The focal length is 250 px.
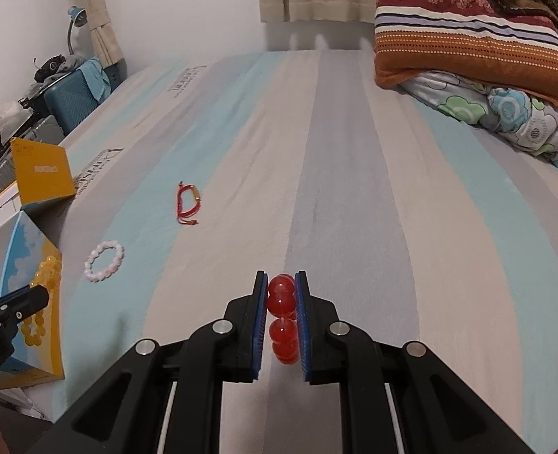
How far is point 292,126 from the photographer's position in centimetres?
50.5

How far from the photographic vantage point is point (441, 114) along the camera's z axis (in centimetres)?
54.3

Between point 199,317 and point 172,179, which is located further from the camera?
point 172,179

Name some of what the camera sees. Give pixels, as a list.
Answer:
- red cord bracelet [188, 204]
- pink-white bracelet [105, 266]
- red bead bracelet [283, 311]

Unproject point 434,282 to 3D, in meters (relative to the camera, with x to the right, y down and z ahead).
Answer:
(0.179, 0.066, 0.244)

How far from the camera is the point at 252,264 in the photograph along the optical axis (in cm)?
28.7

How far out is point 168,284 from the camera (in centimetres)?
27.5

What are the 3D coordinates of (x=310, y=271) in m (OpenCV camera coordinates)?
(0.035, 0.050, 0.275)

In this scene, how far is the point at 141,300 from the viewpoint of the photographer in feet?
0.86

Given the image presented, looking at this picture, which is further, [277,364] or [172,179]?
[172,179]

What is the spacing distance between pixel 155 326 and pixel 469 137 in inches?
28.93

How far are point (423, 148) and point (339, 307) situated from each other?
0.38 meters

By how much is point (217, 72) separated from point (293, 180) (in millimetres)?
720

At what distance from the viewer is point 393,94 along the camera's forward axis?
608 mm

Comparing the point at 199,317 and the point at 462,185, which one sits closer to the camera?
the point at 199,317

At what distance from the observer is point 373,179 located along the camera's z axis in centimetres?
37.1

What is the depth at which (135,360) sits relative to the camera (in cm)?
5.5

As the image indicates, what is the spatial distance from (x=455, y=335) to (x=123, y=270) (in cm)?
41.5
